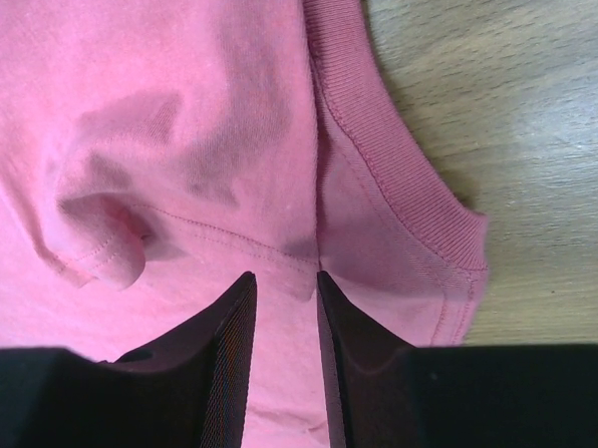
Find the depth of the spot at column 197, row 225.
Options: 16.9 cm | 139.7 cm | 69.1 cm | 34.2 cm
16.9 cm
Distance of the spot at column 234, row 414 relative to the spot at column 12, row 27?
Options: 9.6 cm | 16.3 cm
16.3 cm
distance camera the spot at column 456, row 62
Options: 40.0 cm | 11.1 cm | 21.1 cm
11.1 cm
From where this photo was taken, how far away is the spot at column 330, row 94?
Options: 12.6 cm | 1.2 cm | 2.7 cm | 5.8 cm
12.6 cm
